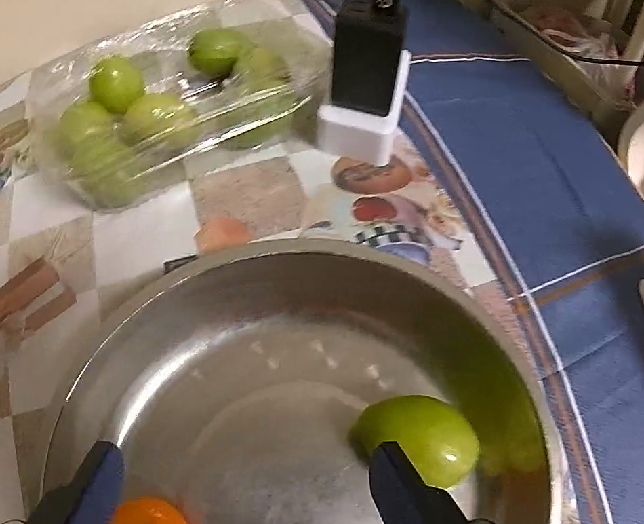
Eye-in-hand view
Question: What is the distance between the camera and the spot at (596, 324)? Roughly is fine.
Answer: 22 centimetres

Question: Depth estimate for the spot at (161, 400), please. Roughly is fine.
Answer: 18 centimetres

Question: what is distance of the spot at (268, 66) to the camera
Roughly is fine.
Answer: 26 centimetres

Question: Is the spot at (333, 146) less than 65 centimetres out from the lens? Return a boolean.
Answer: true

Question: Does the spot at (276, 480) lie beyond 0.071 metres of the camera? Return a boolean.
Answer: true

